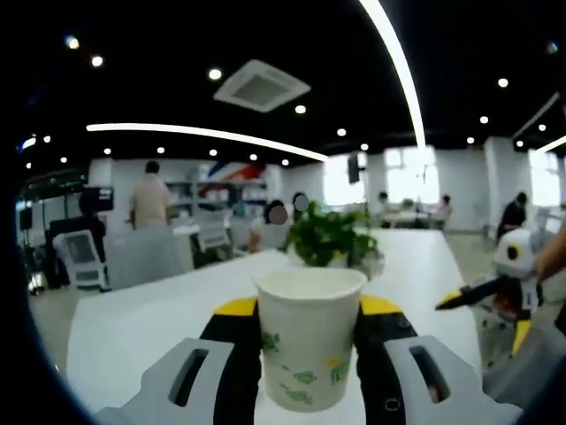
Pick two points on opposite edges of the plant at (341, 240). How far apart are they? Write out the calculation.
Actual size ≈ 36.9 cm
Edges: (290, 229), (377, 248)
Apparent size = √((377 - 290)² + (248 - 229)²) = 89 px
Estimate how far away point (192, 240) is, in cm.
243.6
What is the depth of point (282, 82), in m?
1.803
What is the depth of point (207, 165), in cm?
491.9
